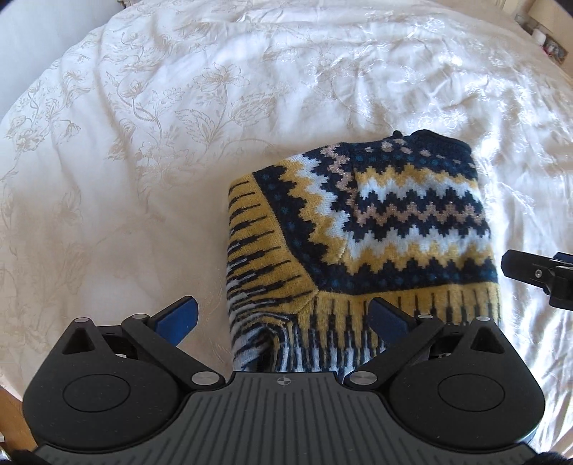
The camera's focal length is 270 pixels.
**Work out how far the folded zigzag sweater seen at [362, 236] is from the camera's viewpoint. Give it in cm.**
19.2 centimeters

**Find the distance between point [415, 341] and the camera. Give it in cm.**
7.6 centimeters

**Which is more close to camera, point [149, 255] or the white bedspread seen at [143, 143]?**
point [149, 255]

**what is distance of point [352, 303] to the camera
Give it in cm.**
17.6 centimeters

**What's the distance from my viewpoint to point [236, 458] in cm?**
3.7 centimeters

**Estimate the camera's range to point [436, 56]. Give it in cm.**
34.8 centimeters

**Please determine how far apart the folded zigzag sweater seen at [362, 236] and point [436, 56] are. Give it in cm.**
43.6 centimeters

**Does point [78, 181] sit beyond the 50 centimeters mark from the camera?**
nope

